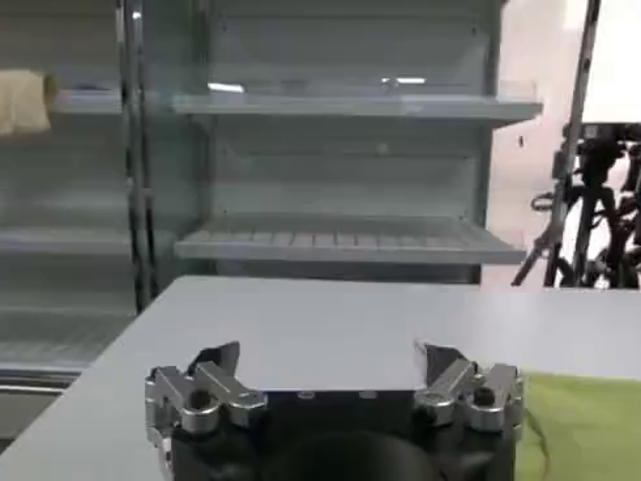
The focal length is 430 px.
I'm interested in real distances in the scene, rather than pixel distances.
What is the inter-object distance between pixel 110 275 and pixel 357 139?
953 millimetres

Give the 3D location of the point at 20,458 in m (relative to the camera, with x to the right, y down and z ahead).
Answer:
(-0.207, 0.150, 0.284)

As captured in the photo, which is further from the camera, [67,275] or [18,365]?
[67,275]

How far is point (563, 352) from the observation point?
46.7 centimetres

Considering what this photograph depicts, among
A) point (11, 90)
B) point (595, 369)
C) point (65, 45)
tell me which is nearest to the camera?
point (595, 369)

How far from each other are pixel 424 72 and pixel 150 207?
962mm

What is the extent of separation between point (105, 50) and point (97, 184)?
1.396ft

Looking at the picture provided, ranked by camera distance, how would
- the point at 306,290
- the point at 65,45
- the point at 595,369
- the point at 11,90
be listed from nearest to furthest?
the point at 595,369
the point at 306,290
the point at 11,90
the point at 65,45

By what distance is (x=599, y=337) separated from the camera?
1.658 ft

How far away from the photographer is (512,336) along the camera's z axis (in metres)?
0.50

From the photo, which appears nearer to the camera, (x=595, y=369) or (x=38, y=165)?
(x=595, y=369)

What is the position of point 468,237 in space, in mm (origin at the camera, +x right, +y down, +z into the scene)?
(418, -9, 1244)

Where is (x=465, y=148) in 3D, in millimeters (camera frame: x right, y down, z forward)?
(467, -298, 1415)

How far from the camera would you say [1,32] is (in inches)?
51.92

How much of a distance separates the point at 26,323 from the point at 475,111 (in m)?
1.49

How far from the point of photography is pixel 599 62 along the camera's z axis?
1.56 metres

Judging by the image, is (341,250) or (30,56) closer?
(341,250)

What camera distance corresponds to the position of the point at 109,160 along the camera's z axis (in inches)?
54.77

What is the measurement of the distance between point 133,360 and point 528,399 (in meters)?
0.37

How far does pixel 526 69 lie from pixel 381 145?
1.786ft

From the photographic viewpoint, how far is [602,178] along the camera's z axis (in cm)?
121.0

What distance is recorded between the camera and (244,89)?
1394 mm

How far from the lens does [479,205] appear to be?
4.736 ft
